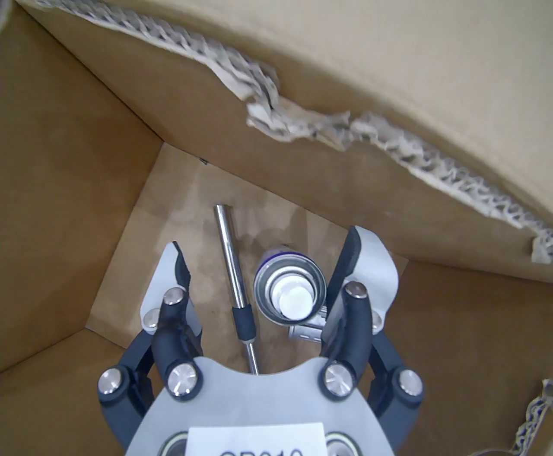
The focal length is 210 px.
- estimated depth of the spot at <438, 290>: 19.2 centimeters
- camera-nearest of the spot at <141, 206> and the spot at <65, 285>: the spot at <65, 285>
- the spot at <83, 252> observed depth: 18.6 centimeters
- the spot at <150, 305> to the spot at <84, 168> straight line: 13.6 centimeters
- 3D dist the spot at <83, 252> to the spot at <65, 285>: 3.1 centimeters
